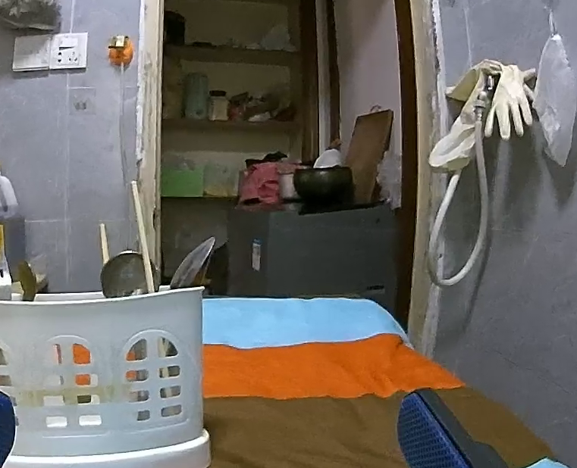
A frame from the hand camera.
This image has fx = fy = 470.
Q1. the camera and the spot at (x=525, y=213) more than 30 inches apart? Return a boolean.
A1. true

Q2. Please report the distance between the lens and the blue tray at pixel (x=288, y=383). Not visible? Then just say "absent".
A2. absent

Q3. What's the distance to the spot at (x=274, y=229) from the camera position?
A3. 56.7 inches

